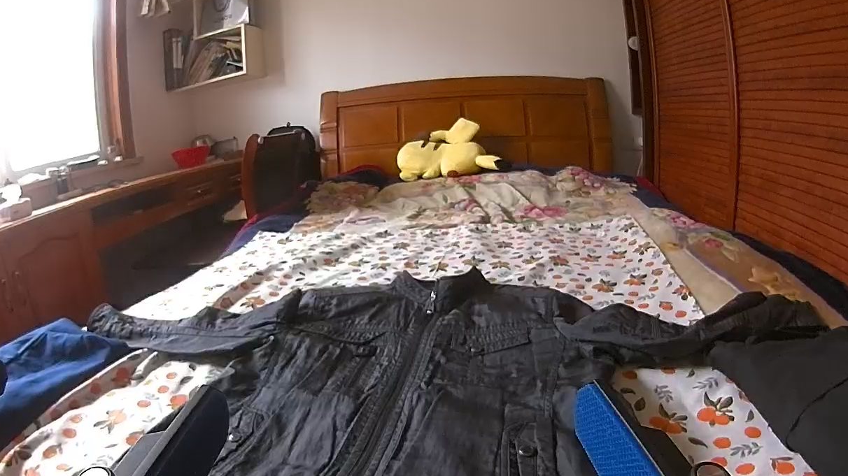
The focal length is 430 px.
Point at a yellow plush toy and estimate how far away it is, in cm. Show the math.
Pixel: (451, 154)
Edge pixels: (396, 158), (476, 143)
Apparent size = √((476 - 396)² + (158 - 143)²) = 81 px
Actual size ≈ 37.6 cm
Distance = focal length × actual size / apparent size = 430 × 37.6 / 81 = 199.6 cm
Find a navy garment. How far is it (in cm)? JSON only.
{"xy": [47, 362], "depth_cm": 53.2}
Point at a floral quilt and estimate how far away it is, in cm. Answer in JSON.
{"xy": [576, 233], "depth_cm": 113.7}
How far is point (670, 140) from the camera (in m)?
1.427
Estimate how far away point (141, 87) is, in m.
1.889
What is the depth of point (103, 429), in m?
0.432
